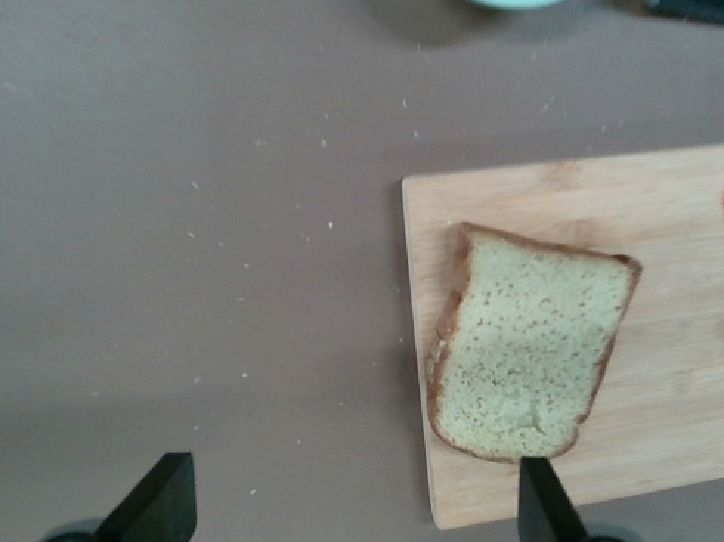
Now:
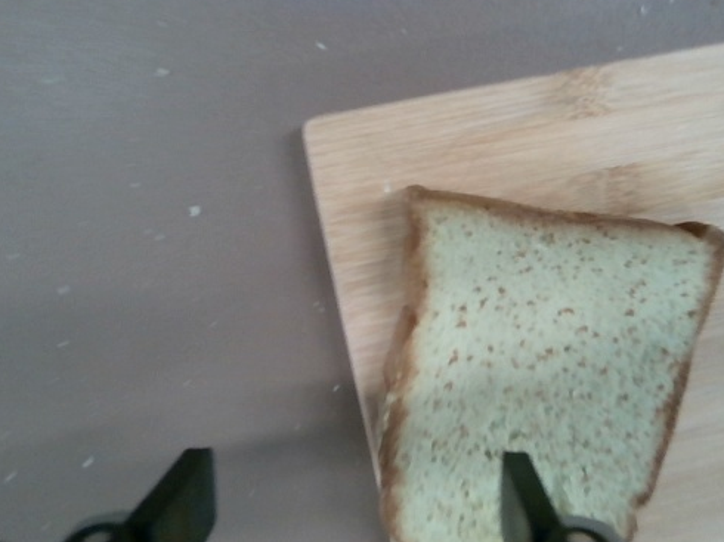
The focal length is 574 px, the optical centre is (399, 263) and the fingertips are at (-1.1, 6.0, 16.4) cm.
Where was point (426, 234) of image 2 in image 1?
[471, 250]
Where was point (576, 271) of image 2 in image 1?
[554, 277]
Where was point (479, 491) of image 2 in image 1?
[487, 404]
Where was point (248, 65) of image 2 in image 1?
[373, 143]
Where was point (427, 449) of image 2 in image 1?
[459, 375]
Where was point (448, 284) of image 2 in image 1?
[481, 279]
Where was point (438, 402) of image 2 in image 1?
[468, 348]
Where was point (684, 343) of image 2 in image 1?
[612, 325]
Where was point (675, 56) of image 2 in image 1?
[620, 157]
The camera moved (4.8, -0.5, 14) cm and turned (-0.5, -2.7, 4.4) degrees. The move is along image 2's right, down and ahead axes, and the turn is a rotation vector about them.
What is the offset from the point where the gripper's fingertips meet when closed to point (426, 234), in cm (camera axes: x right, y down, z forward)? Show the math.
Match in image 1: (471, 250)
Lens distortion: small
Without the rotation = (471, 250) rotated by (0.5, 2.7, -4.4) degrees = (497, 238)
Shift in x = 497 - 426 = 71 px
Pixels from centre = 497 - 399 = 98 px
Depth = (focal length * move right - pixels from centre * move ahead) / shift = (574 * 4.8 - 98 * 14) / 71 = (2755.2 - 1372) / 71 = 1383.2 / 71 = 19.5 cm
Right of the camera = (x - centre x) * depth / focal length = (426 - 399) * 19.5 / 574 = 0.9 cm
Down from the camera = (y - centre y) * depth / focal length = (234 - 263) * 19.5 / 574 = -1.0 cm
Offset = (right, down, depth) - fingertips = (0.9, -1.0, 19.5) - (-1.1, 6.0, 16.4) = (2.0, -7.0, 3.1) cm
Between the fingers? no
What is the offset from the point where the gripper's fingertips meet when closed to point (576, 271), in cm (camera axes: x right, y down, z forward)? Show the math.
Match in image 1: (554, 277)
Lens distortion: small
Without the rotation = (554, 277) rotated by (0.5, 2.7, -4.4) degrees = (584, 259)
Shift in y = 259 - 271 = -12 px
Pixels from centre = 259 - 263 = -4 px
Depth = (focal length * move down - pixels from centre * move ahead) / shift = (574 * (-0.5) - (-4) * 14) / (-12) = (-287 - (-56)) / (-12) = -231 / (-12) = 19.2 cm
Right of the camera = (x - centre x) * depth / focal length = (576 - 399) * 19.2 / 574 = 5.9 cm
Down from the camera = (y - centre y) * depth / focal length = (271 - 263) * 19.2 / 574 = 0.3 cm
Offset = (right, down, depth) - fingertips = (5.9, 0.3, 19.2) - (-1.1, 6.0, 16.4) = (7.0, -5.7, 2.8) cm
Between the fingers? no
